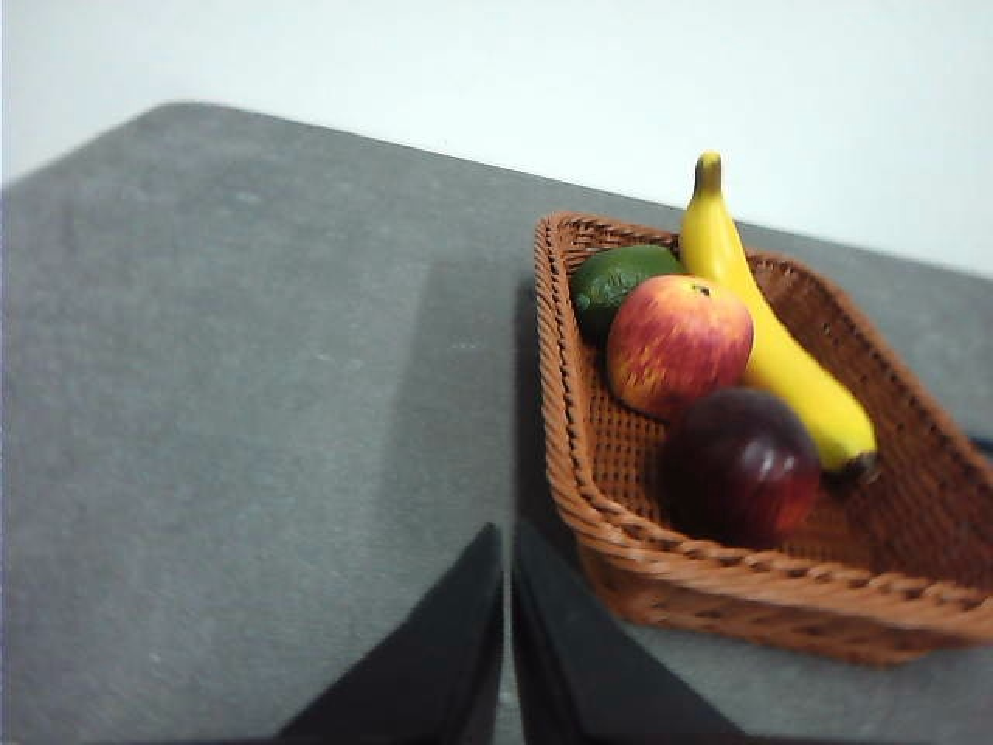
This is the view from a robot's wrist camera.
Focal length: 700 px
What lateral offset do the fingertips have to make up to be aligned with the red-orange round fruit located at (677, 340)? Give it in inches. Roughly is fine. 3 inches right
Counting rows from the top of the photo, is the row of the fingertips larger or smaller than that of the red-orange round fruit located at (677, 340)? larger
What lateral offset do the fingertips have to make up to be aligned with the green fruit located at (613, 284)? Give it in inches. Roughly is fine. 2 inches right
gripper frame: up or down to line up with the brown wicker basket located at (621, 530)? down
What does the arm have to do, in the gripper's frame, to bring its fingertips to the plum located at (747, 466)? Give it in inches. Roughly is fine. 4 inches right, 2 inches down, 5 inches forward
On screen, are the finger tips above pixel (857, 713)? yep
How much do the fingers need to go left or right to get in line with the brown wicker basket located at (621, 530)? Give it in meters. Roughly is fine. 0.03 meters right
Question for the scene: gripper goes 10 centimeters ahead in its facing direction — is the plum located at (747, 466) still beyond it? yep
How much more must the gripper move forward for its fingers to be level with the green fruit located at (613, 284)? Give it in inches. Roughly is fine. 11 inches
